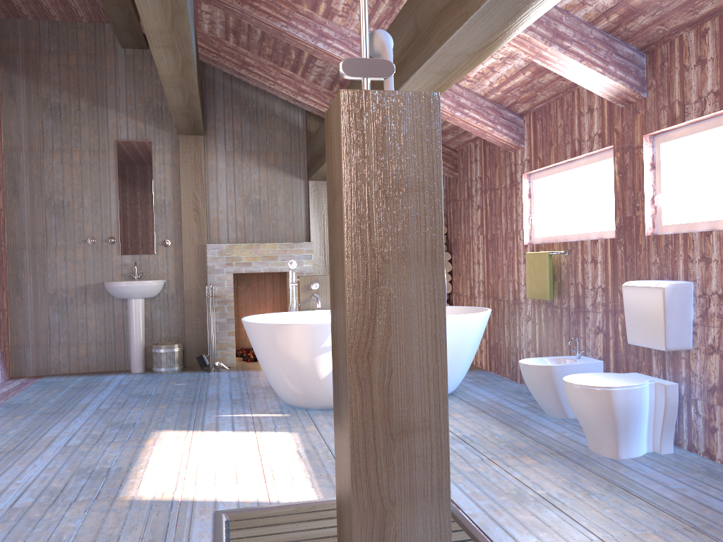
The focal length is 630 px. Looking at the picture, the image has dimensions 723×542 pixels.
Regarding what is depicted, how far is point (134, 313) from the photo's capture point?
635 cm

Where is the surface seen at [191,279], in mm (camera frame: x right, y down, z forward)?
(-1800, 94, 6639)

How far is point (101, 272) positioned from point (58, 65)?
216cm

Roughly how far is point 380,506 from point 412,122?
96 centimetres

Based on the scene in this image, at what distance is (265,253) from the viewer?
263 inches

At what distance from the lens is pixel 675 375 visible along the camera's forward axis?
3.43 m

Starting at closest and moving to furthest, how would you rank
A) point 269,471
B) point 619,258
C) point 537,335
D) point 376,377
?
1. point 376,377
2. point 269,471
3. point 619,258
4. point 537,335

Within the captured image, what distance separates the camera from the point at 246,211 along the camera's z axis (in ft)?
22.5

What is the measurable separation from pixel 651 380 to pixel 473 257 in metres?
3.06

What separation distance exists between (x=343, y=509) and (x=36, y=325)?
5760 millimetres

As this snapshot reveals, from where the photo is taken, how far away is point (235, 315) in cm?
798

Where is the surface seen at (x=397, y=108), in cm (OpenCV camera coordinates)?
(9, -40, 155)

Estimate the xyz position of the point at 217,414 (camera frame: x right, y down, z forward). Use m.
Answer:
(-1.03, 1.03, 4.47)

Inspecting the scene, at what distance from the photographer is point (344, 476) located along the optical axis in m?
1.62

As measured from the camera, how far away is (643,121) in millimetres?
3623

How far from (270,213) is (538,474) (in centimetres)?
459

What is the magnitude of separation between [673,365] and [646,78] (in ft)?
5.35

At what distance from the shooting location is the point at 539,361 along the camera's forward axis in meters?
4.27

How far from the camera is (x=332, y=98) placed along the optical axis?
6.33 meters

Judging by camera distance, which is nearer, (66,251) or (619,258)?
(619,258)

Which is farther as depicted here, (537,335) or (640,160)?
(537,335)

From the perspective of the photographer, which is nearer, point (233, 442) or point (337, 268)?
point (337, 268)

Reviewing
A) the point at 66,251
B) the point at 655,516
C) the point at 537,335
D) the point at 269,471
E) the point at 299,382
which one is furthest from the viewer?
the point at 66,251
